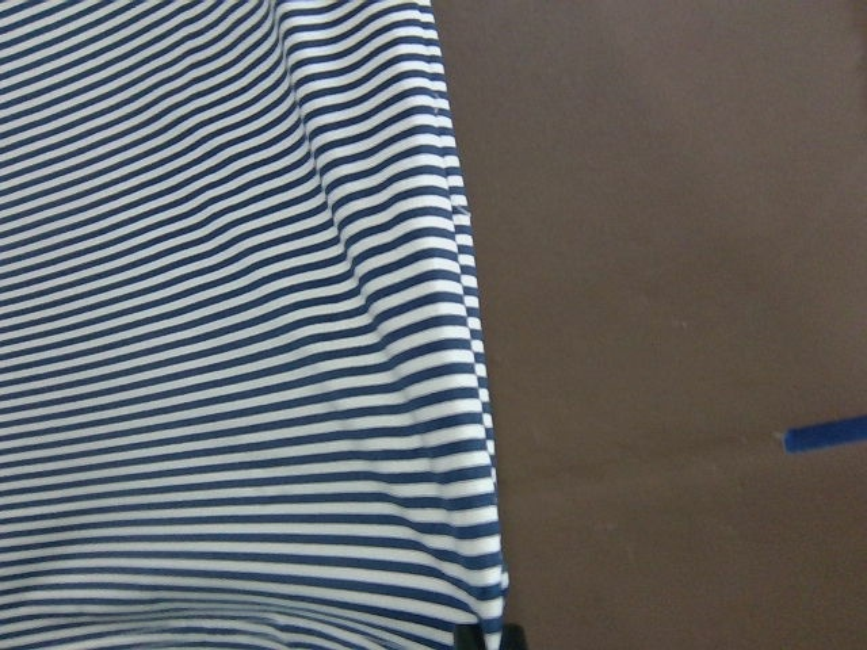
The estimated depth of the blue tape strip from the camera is 24.8 cm.
